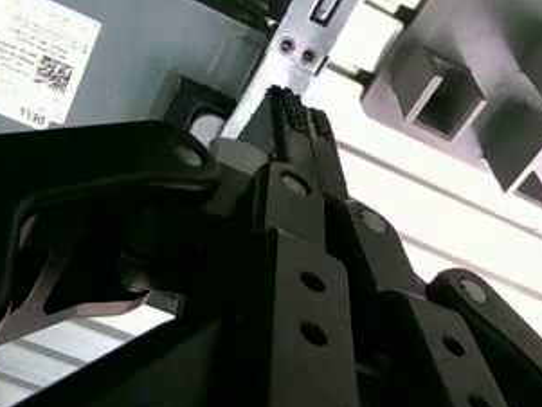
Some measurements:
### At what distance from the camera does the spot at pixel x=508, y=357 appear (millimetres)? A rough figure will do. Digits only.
110

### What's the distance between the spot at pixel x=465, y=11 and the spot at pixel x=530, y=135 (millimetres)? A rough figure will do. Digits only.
73

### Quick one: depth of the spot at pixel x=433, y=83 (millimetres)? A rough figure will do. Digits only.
343

